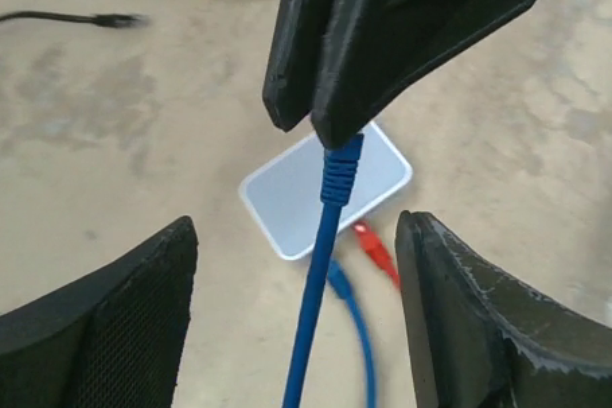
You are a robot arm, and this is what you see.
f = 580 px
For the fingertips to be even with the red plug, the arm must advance 110 millimeters.
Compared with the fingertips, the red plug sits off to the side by 31 millimeters right.
